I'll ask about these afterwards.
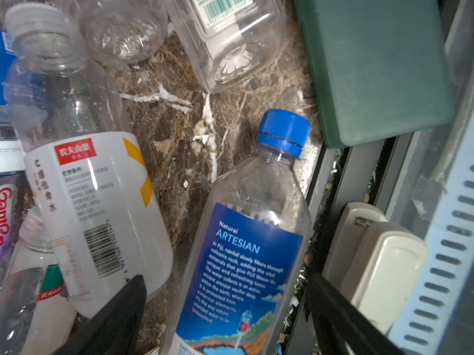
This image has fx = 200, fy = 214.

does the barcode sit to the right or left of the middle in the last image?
left
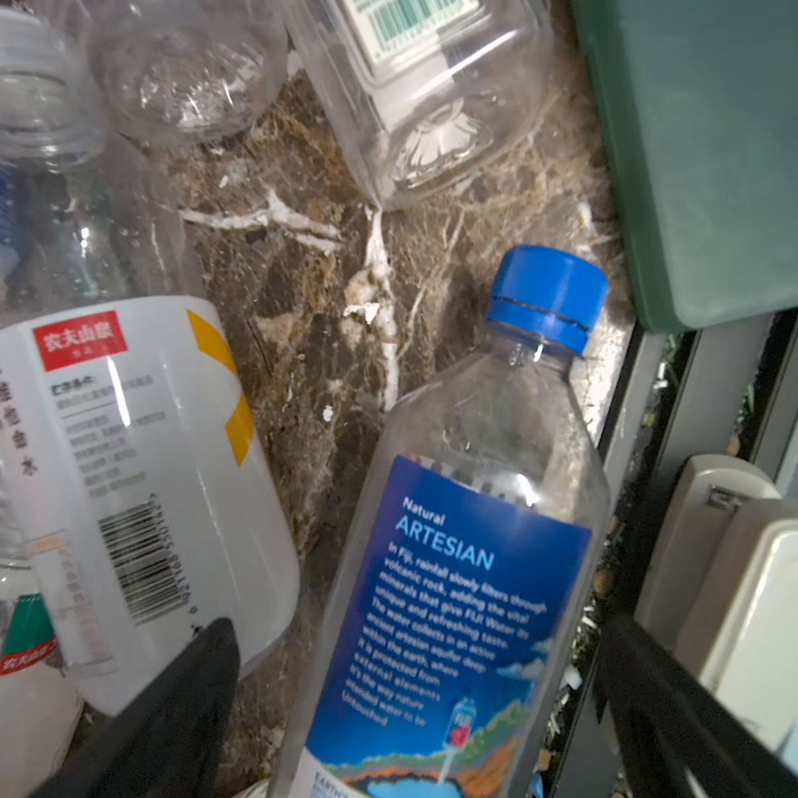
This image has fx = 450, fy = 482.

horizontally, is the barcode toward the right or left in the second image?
left
